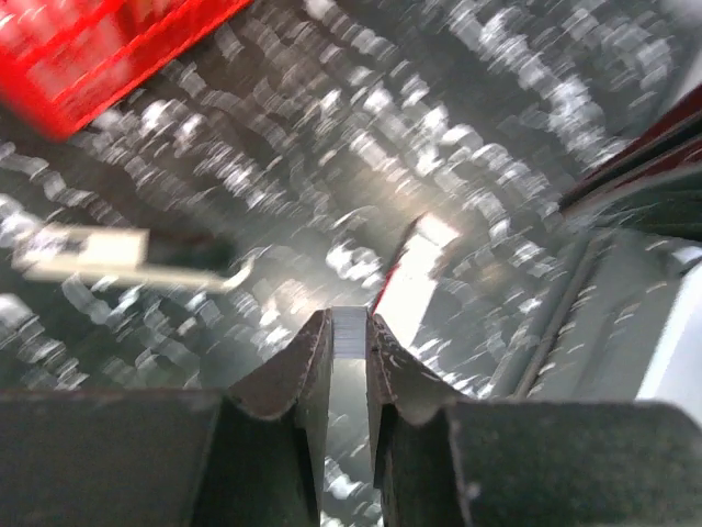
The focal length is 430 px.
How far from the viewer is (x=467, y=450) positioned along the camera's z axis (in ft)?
0.108

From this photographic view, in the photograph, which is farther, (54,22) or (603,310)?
(603,310)

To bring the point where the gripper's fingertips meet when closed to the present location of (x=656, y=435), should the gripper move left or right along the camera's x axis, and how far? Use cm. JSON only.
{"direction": "right", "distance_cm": 2.5}

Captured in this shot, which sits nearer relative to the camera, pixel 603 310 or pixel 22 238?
pixel 22 238

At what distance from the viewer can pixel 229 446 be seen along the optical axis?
38mm

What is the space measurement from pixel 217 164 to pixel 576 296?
38.2cm

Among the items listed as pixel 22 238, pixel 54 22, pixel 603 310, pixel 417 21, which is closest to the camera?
pixel 54 22

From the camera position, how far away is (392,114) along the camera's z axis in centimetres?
41.0

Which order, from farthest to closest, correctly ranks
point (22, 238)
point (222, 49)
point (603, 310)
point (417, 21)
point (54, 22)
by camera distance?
point (603, 310), point (417, 21), point (222, 49), point (22, 238), point (54, 22)

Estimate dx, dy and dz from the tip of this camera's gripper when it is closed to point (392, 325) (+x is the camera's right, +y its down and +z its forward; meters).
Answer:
(0.036, 0.031, 0.224)

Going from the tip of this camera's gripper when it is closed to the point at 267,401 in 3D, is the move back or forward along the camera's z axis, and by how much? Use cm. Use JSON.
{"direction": "back", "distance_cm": 7.5}

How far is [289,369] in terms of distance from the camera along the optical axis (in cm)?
9.2

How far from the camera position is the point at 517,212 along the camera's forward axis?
441 mm

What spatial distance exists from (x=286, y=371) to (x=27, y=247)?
10.88 inches

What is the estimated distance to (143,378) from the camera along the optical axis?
0.320m

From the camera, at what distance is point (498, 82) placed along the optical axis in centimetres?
45.4

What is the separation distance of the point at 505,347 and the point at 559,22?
0.381 m

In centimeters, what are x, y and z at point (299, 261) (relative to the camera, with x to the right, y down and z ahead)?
(-4.5, -0.5, 36.6)

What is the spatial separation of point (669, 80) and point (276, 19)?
19.46 inches

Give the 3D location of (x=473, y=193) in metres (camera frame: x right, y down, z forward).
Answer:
(0.121, -0.074, 0.427)

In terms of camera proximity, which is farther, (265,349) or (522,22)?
(522,22)

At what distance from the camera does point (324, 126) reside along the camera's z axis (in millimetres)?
387

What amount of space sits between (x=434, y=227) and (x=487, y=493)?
386mm

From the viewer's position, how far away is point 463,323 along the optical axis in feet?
1.335

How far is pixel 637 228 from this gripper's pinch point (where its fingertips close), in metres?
0.140

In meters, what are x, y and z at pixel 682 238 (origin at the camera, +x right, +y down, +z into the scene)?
(0.147, -0.013, 0.189)

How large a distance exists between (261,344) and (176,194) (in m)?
0.139
